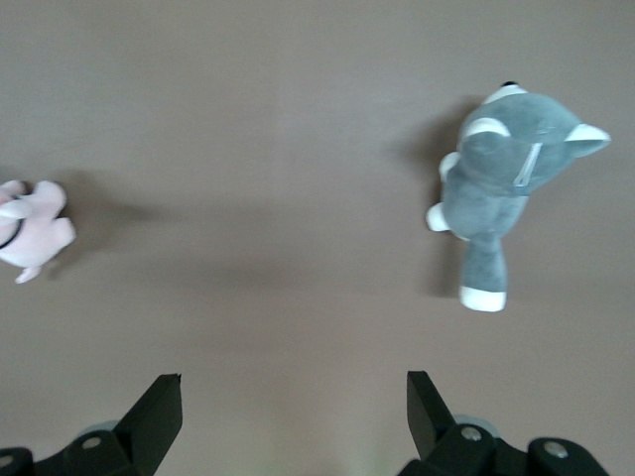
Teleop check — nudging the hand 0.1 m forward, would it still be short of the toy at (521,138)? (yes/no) yes
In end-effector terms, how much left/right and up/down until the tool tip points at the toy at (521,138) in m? right: 0.22 m, up: 0.14 m
